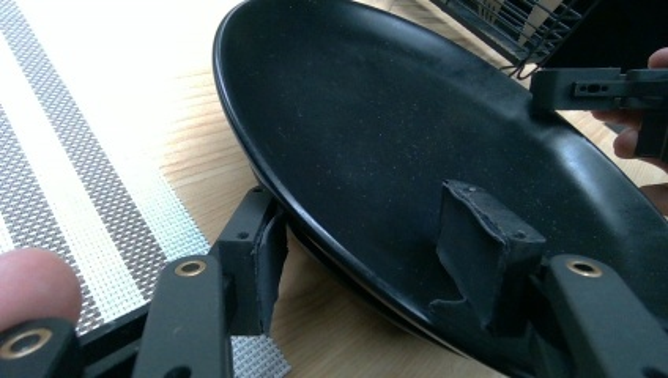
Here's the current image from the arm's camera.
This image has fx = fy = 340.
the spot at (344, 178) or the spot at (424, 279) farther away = spot at (344, 178)
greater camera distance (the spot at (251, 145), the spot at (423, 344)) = spot at (423, 344)
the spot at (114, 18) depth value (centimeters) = 19
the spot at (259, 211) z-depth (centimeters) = 8
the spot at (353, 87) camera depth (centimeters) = 19
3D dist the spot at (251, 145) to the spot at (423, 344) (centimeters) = 10
